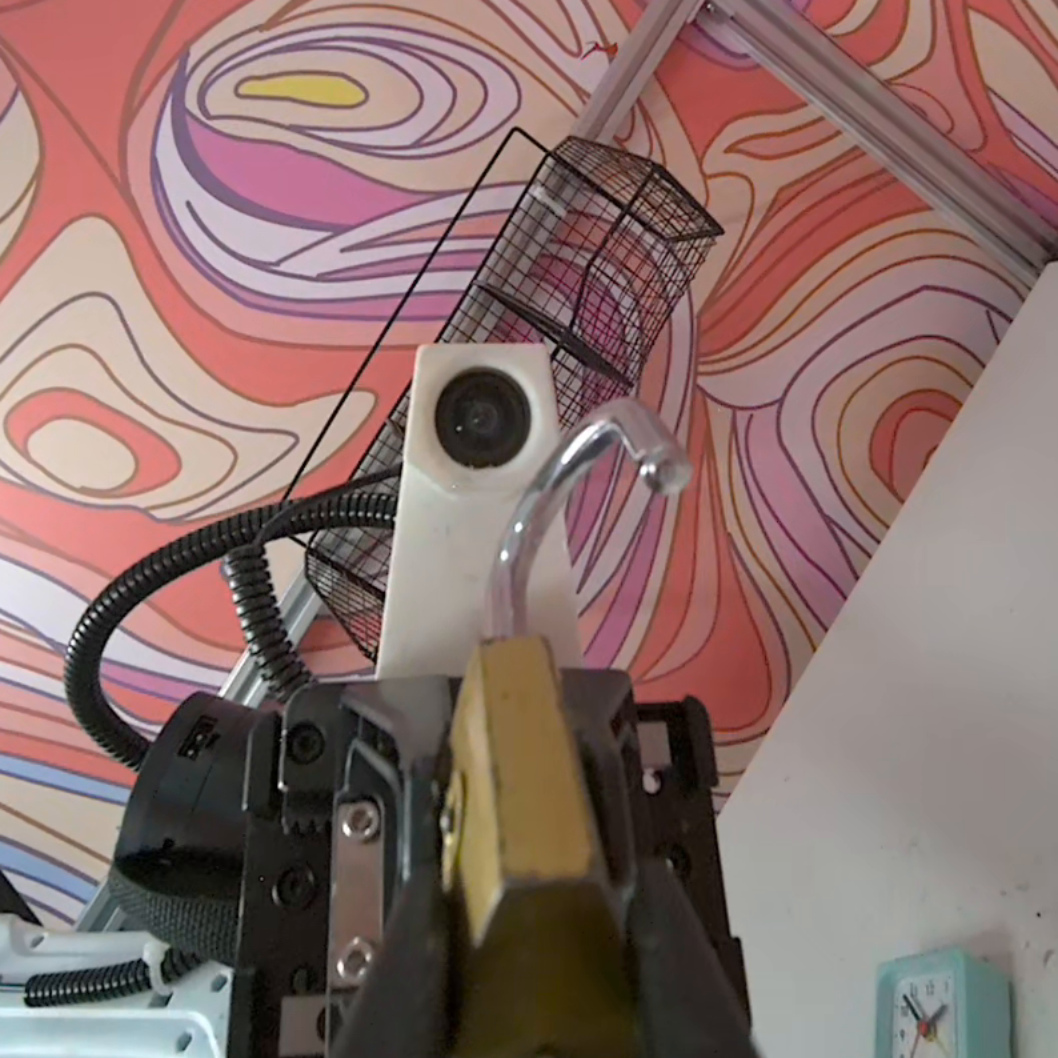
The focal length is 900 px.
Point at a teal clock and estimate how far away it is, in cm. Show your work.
Location: (946, 997)
Endpoints: (874, 1039), (1012, 1039)
Apparent size = 1012 − 874 = 138 px
Actual size ≈ 6.4 cm
Distance from the camera = focal length × actual size / apparent size = 900 × 6.4 / 138 = 41.7 cm
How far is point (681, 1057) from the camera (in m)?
0.068
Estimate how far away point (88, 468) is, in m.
0.714
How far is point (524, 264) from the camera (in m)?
0.725
